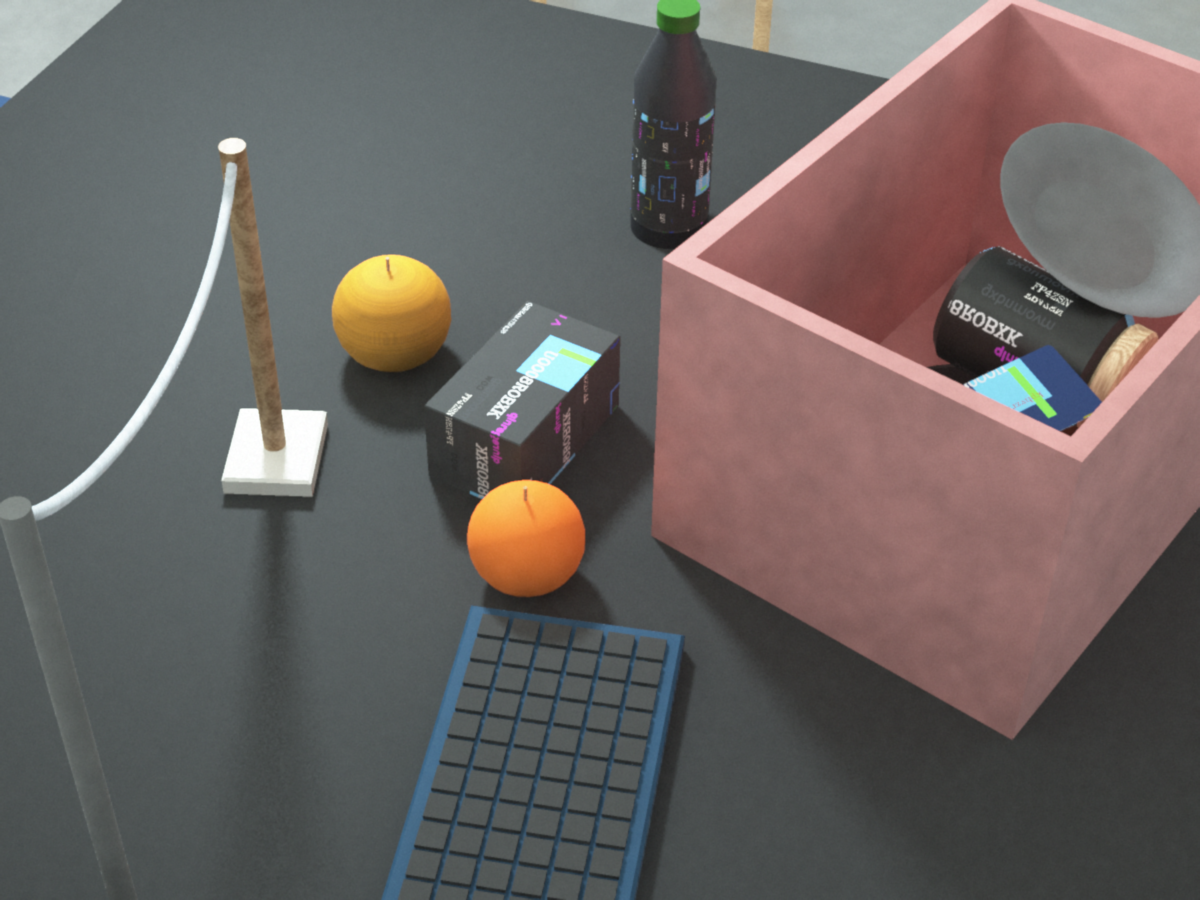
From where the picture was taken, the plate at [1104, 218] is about 118.7 cm away.
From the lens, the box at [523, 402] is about 122.1 cm away.
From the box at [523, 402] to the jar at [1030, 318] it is 31.7 cm.
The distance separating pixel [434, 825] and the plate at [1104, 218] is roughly 54.7 cm.
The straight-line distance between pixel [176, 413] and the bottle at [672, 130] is 39.8 cm.
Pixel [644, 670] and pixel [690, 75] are 45.2 cm apart.
